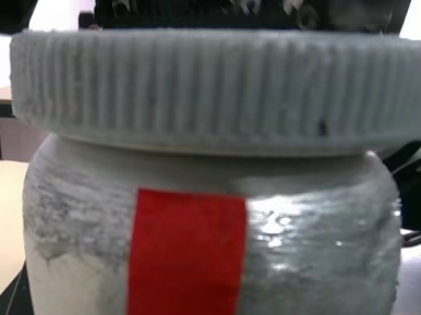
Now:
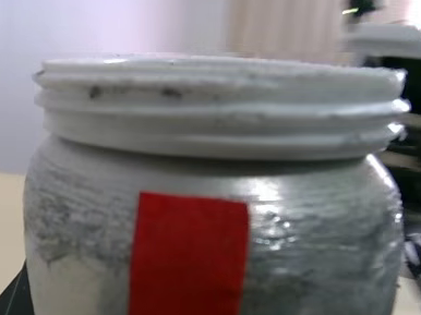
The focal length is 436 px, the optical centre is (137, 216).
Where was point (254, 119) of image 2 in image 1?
moved
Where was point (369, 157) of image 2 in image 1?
on the gripper
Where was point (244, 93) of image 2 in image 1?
moved
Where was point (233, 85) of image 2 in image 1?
moved
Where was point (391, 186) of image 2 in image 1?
on the gripper
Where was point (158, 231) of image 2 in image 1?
moved
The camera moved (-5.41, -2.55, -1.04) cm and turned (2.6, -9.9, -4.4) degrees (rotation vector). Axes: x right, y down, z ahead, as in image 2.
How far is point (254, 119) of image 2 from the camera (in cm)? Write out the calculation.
In image 1: it moved, so can't triangulate
Depth by eye ≈ 5.6 cm
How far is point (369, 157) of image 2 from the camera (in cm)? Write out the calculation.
In image 1: it moves with the camera, so can't triangulate
Depth by eye ≈ 6.4 cm
